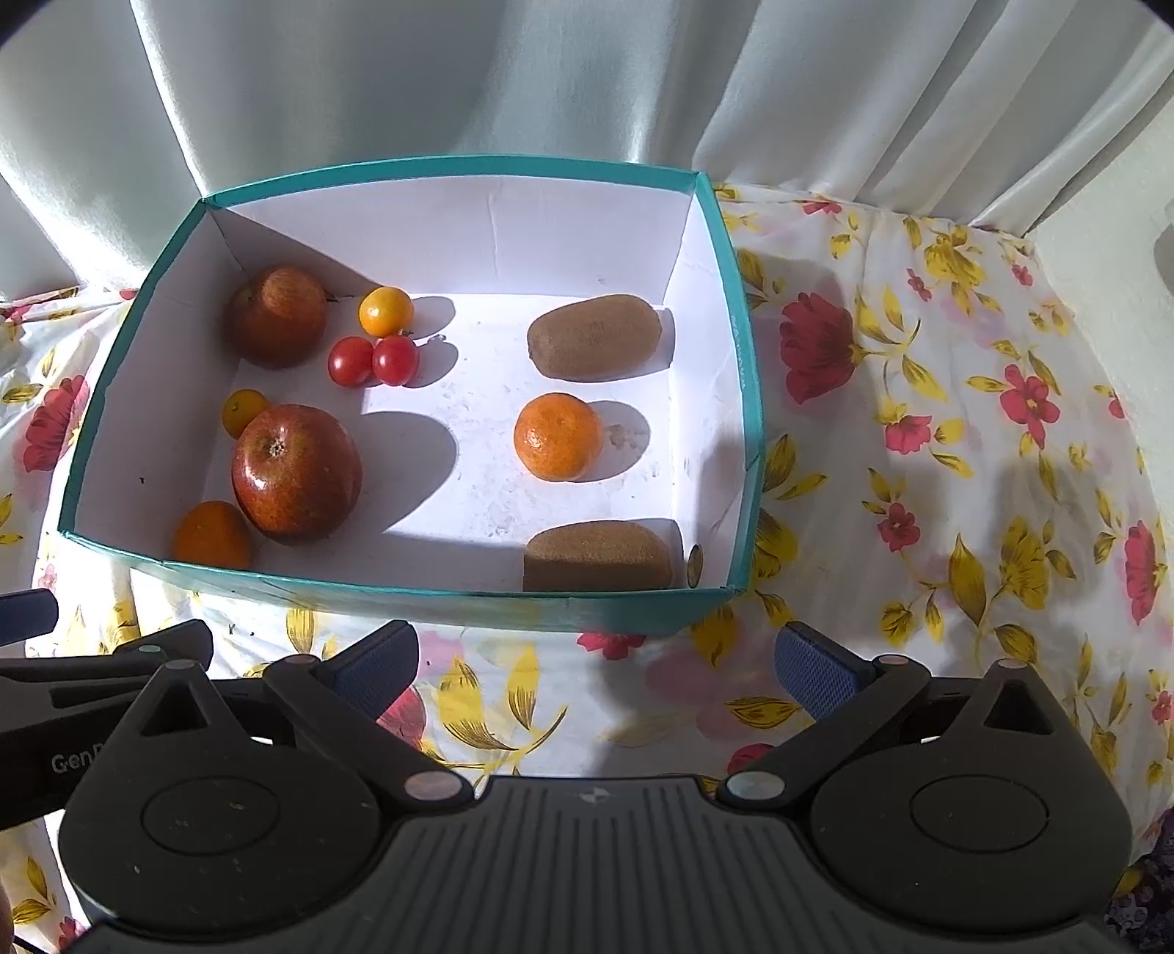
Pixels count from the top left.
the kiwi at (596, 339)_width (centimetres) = 4.6
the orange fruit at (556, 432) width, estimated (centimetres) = 4.4
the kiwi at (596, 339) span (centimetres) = 7.4
